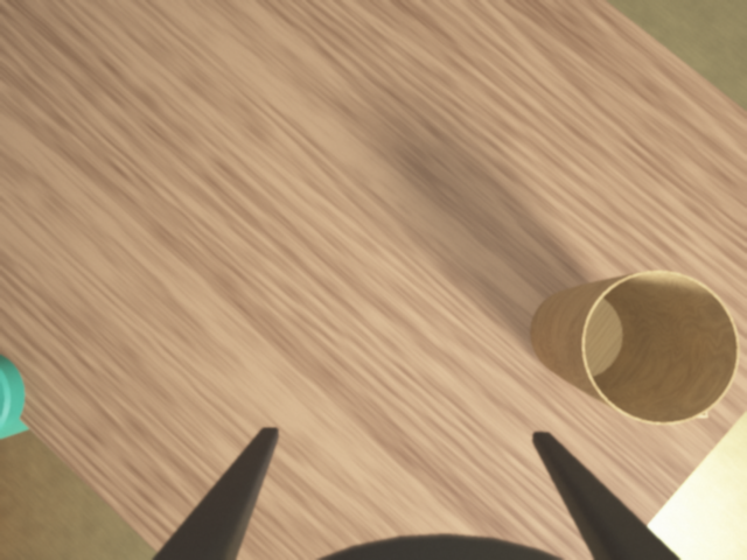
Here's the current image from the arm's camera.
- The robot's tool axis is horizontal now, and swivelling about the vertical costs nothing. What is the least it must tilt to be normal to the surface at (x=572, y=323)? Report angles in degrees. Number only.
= 1
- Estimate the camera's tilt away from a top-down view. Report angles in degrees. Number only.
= 4
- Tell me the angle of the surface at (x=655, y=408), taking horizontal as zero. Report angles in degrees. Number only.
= 88
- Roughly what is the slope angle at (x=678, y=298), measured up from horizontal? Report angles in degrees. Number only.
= 88
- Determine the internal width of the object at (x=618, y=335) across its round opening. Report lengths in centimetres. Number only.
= 9
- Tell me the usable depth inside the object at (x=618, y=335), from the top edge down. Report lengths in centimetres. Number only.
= 13
